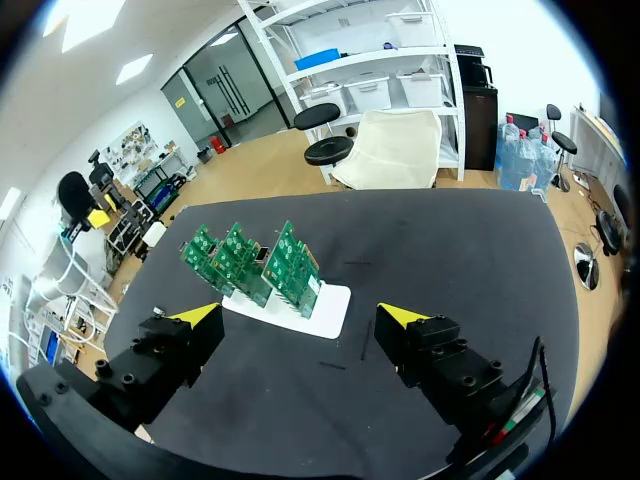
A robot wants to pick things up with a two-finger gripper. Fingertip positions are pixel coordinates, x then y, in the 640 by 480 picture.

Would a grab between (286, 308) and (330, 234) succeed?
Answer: No

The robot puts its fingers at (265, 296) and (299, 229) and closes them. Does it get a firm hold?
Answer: Yes

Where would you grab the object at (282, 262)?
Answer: [[266, 299], [300, 228]]

